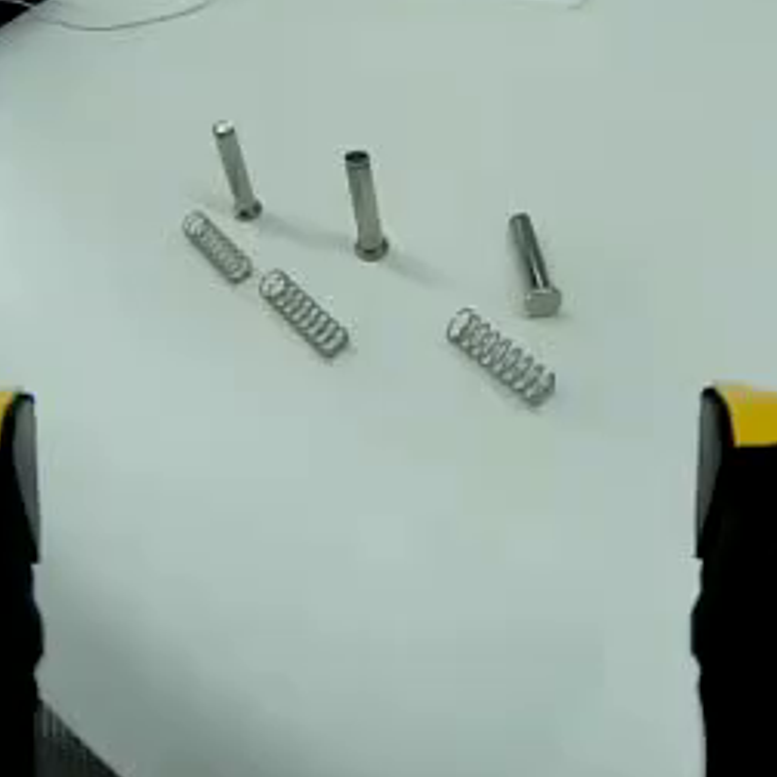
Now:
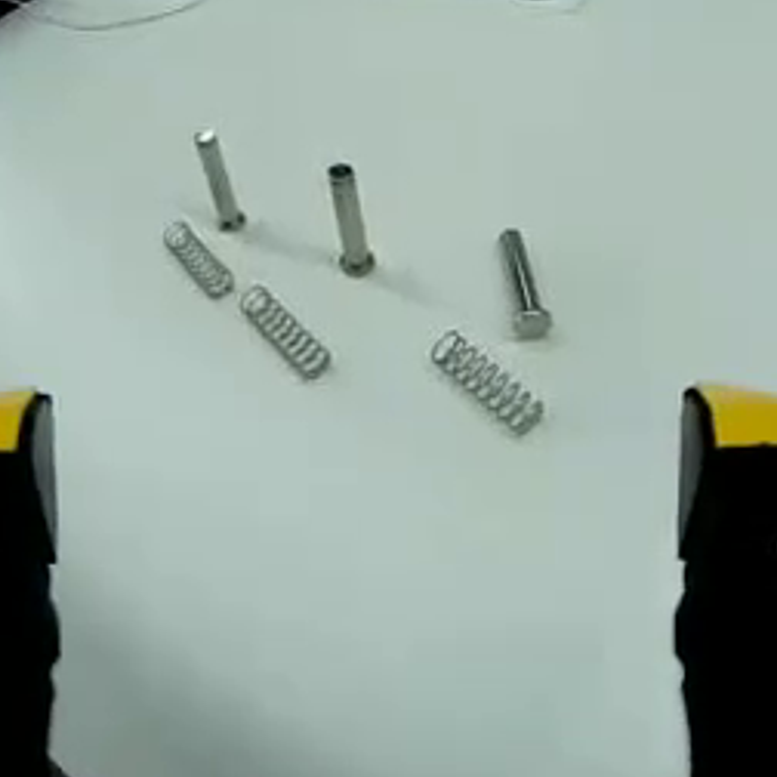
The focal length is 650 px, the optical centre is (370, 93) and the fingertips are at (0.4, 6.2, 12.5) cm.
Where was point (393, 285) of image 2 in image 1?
[407, 267]
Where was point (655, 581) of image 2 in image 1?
[669, 579]
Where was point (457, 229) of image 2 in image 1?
[468, 212]
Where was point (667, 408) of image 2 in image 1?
[680, 398]
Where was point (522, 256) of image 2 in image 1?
[531, 239]
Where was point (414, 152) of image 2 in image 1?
[424, 141]
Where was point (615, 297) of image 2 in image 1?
[621, 277]
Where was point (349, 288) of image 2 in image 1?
[365, 271]
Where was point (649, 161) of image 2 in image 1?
[651, 149]
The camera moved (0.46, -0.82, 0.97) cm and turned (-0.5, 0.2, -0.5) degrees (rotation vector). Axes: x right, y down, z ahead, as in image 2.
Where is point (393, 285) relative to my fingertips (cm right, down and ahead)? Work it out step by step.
In image 1: (407, 267)
Lens distortion: small
Corrected for the turn = (407, 267) rotated by (0.5, -0.2, 0.5) degrees = (403, 261)
Shift in y = 261 − 285 = -24 px
Pixels from centre = 261 − 93 = 168 px
Depth = (focal length × move down − pixels from centre × move ahead) / shift = (650 × (-0.82) − 168 × 0.97) / (-24) = (-533 − 162.96) / (-24) = -695.96 / (-24) = 29.0 cm
Right of the camera ≈ 1.1 cm
Down from the camera ≈ 8.8 cm
From the fingertips = (right, down, depth) − fingertips = (1.1, 8.8, 29.0) − (0.4, 6.2, 12.5) = (0.7, 2.6, 16.5) cm
Between the fingers? no
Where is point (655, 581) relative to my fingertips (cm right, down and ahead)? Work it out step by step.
In image 1: (669, 579)
Lens distortion: too large to triangulate
Depth by eye ≈ 15.3 cm
Right of the camera ≈ 9.4 cm
Down from the camera ≈ 16.0 cm
From the fingertips = (right, down, depth) − fingertips = (9.4, 16.0, 15.3) − (0.4, 6.2, 12.5) = (9.0, 9.8, 2.8) cm
Between the fingers? no
